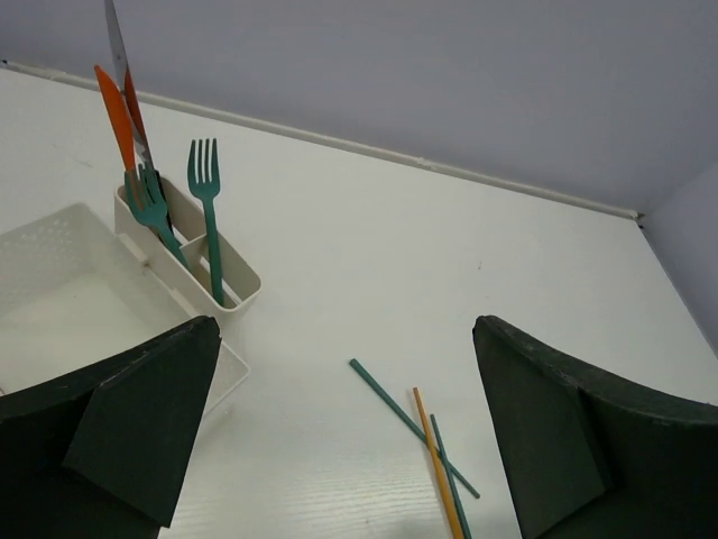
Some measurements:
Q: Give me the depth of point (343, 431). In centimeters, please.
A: 42.5 cm
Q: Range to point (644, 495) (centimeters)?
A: 6.1 cm
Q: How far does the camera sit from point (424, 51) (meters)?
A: 0.604 m
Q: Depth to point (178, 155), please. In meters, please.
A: 0.549 m
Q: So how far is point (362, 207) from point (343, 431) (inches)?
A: 12.4 in
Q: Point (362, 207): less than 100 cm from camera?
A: Yes
